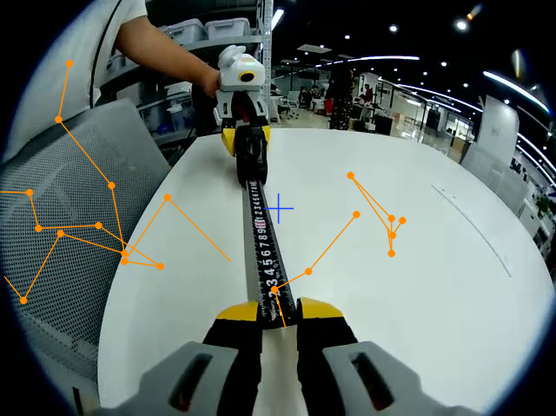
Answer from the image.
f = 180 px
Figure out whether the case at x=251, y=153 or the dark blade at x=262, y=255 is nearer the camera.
the dark blade
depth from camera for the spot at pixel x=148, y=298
12.4 centimeters
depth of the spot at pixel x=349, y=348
5.5 centimeters
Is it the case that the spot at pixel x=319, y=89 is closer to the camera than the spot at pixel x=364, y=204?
no
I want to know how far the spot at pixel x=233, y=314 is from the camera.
8.3 centimeters
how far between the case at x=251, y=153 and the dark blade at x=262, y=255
16.0 centimeters
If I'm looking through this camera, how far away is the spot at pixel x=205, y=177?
30.5 centimeters
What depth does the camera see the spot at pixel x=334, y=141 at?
49.5 centimeters
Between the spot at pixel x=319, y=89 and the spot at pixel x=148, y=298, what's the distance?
643.0 centimeters
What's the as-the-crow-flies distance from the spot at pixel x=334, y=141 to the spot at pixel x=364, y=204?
31.8 centimeters
